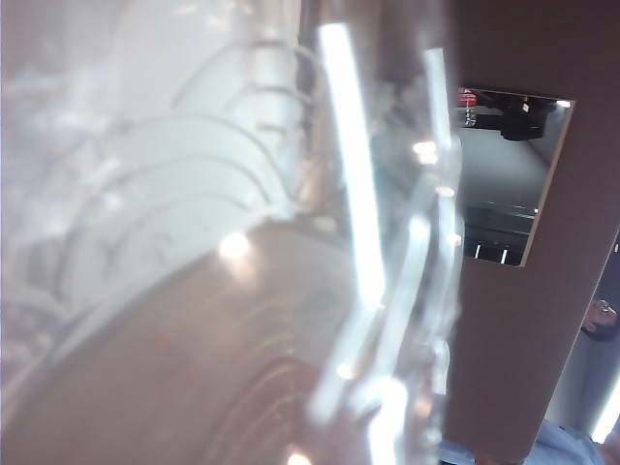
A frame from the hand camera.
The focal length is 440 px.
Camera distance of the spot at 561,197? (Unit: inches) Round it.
It's roughly 19 inches from the lens.
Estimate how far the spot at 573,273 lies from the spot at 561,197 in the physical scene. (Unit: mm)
About 94 millimeters, straight-line.
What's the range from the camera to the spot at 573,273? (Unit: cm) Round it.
I'd estimate 52 centimeters.
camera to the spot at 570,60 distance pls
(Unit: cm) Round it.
Somewhere near 45 centimeters.
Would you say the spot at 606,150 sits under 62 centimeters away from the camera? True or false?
true
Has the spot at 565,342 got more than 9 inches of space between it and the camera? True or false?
true
